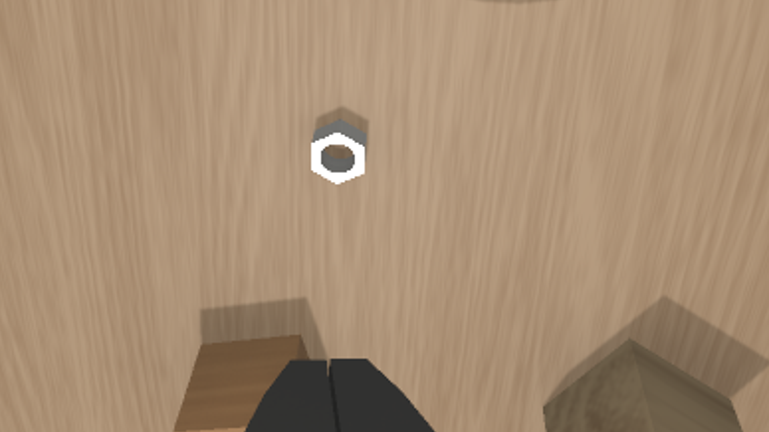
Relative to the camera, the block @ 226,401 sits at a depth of 236 millimeters.
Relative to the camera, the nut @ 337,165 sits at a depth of 216 millimeters.
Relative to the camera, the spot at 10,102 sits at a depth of 227 millimeters.
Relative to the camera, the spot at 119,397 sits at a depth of 278 millimeters.
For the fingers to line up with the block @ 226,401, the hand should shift 19 millimeters left.
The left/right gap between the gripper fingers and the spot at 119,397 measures 54 millimeters left.
